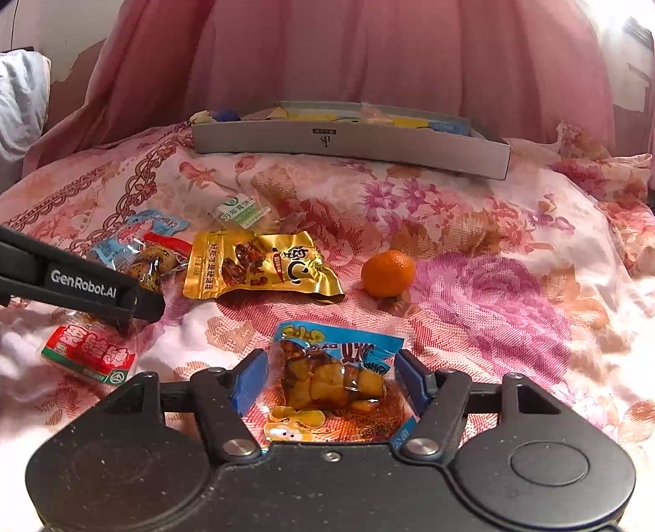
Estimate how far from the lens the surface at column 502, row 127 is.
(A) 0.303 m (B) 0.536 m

B

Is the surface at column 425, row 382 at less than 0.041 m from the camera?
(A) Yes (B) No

B

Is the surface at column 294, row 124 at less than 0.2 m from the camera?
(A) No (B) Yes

A

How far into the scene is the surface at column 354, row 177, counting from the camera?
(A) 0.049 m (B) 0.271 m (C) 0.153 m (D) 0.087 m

B

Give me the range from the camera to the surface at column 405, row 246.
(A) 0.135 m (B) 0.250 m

B

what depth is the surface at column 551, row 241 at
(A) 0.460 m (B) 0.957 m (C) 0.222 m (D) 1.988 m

C

